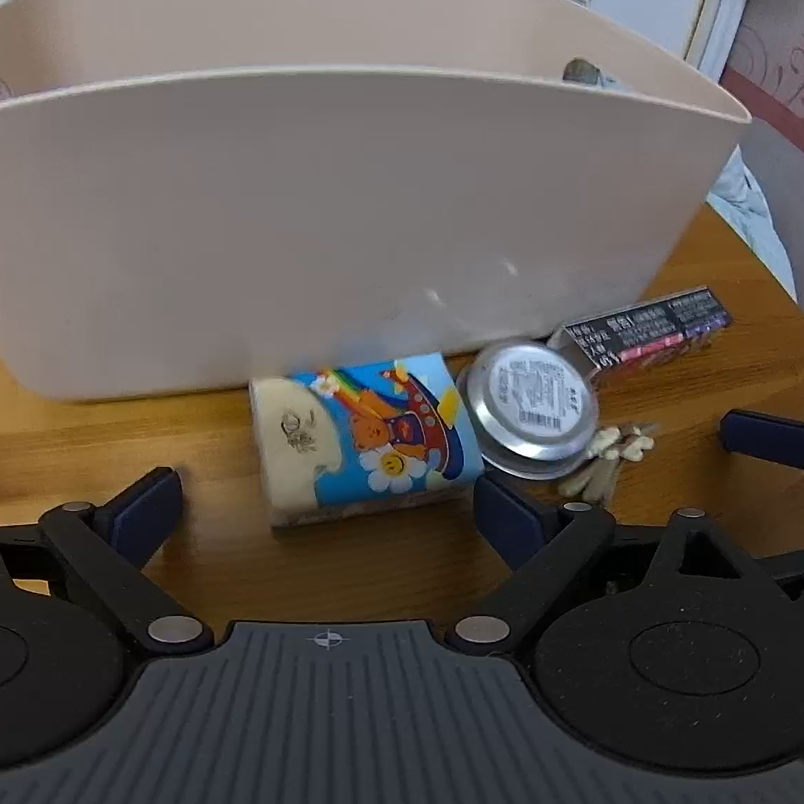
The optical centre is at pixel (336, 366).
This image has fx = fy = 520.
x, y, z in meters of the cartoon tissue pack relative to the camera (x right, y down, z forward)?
(0.010, 0.024, 0.150)
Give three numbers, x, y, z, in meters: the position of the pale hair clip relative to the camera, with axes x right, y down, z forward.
(0.095, 0.034, 0.160)
